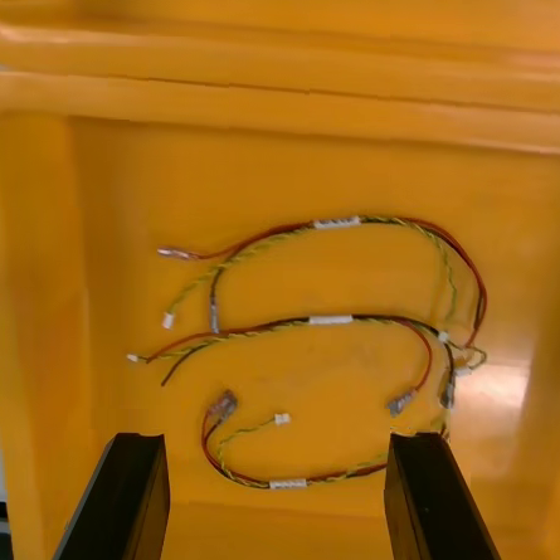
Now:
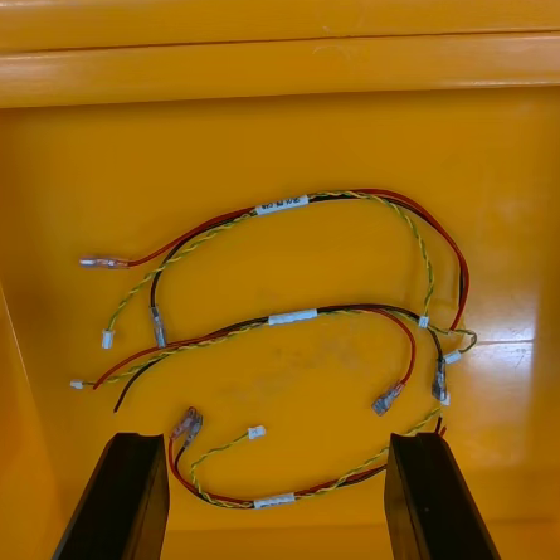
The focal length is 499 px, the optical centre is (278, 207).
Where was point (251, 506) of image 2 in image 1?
[266, 486]
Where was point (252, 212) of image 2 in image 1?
[310, 225]
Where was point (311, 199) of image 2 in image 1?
[362, 220]
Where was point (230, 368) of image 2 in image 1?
[269, 358]
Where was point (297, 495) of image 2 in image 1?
[309, 481]
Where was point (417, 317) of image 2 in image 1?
[437, 333]
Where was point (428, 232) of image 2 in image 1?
[456, 260]
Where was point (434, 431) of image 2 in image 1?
[437, 433]
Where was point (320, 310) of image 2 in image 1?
[355, 316]
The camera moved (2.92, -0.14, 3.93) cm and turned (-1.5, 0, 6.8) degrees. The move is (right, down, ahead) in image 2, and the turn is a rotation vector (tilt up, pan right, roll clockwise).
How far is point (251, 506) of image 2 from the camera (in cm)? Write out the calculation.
In image 1: (266, 486)
Lens distortion: small
Without the rotation = (266, 486) rotated by (1.5, 0, -6.8) degrees = (298, 469)
Shift in x = 298 - 251 = 47 px
Pixels from centre = 298 - 278 = 20 px
Depth = (focal length * move right - pixels from centre * move ahead) / shift = (499 * 2.92 - 20 * 3.93) / 47 = (1457.08 - 78.6) / 47 = 1378.48 / 47 = 29.3 cm
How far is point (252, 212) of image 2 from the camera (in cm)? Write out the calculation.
In image 1: (310, 225)
Lens distortion: small
Without the rotation = (310, 225) rotated by (1.5, 0, -6.8) degrees = (311, 208)
Shift in x = 311 - 252 = 59 px
Pixels from centre = 311 - 278 = 33 px
Depth = (focal length * move right - pixels from centre * move ahead) / shift = (499 * 2.92 - 33 * 3.93) / 59 = (1457.08 - 129.69) / 59 = 1327.39 / 59 = 22.5 cm
